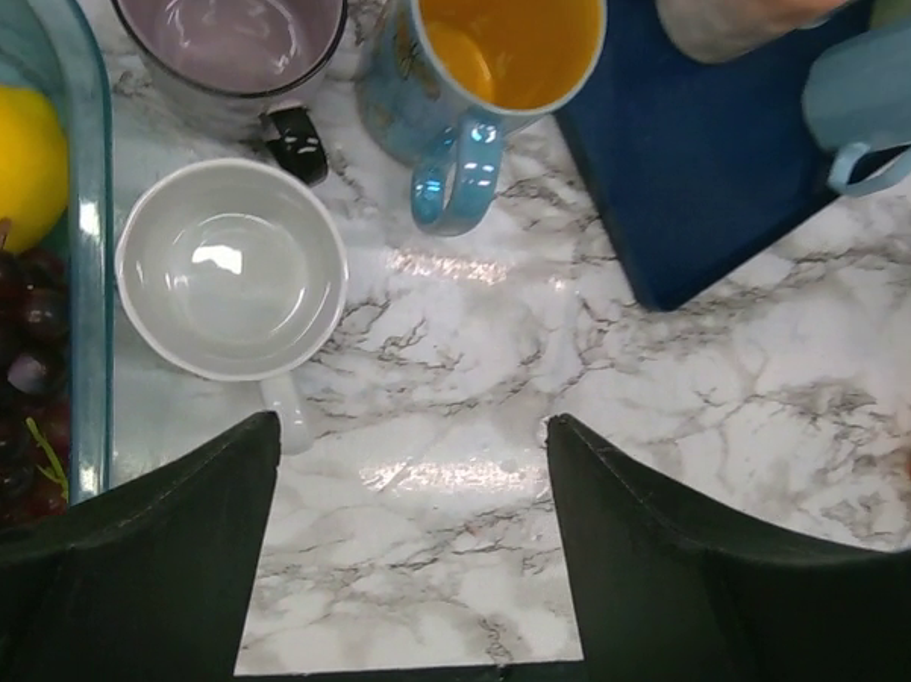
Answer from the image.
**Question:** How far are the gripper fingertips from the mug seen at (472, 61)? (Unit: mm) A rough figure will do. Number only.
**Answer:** 264

